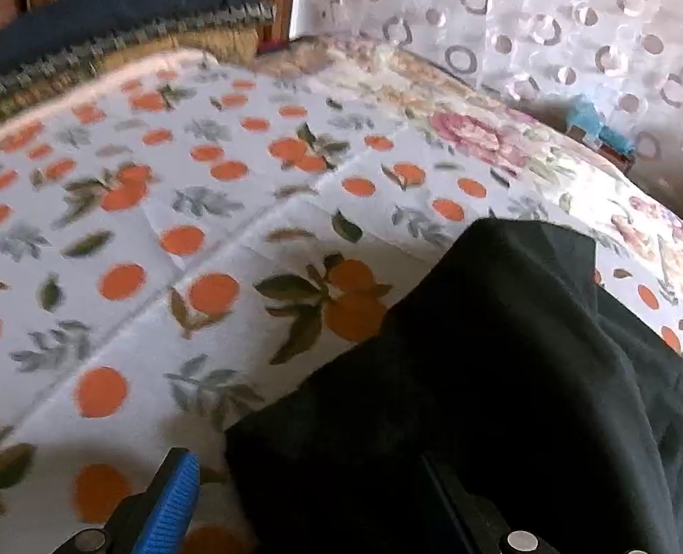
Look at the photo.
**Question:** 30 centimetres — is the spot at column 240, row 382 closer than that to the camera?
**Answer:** Yes.

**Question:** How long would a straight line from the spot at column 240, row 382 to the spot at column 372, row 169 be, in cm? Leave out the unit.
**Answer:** 19

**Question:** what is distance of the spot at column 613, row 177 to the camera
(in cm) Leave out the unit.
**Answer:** 128

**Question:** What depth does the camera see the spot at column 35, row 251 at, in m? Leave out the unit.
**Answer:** 0.20

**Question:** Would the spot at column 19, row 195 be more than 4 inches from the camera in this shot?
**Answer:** Yes.

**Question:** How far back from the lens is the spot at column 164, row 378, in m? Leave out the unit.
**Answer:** 0.16

